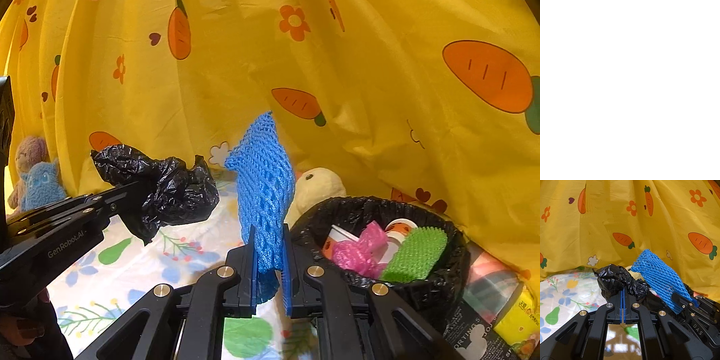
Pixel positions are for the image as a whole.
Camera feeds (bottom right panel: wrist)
Q: camera to the black bag near 615,281 distance pls
Round it. Spell it out.
A: four inches
Q: Please give distance of the black bag near 615,281 from the point at 571,305. Round it. Spell it out.
A: ten inches
Q: Who's closer to the camera, the point at 560,300 or the point at 571,248?
A: the point at 560,300
Q: How much extra distance from the camera does the point at 577,209 have compared with the point at 602,285? Round it. Spell it out.
A: four inches
Q: Find the depth of the point at 609,239. Round it. Spell it out.
A: twenty inches
Q: Measure the point at 571,248 to the point at 609,239, straight line. Round it. Spell it out.
A: ten inches
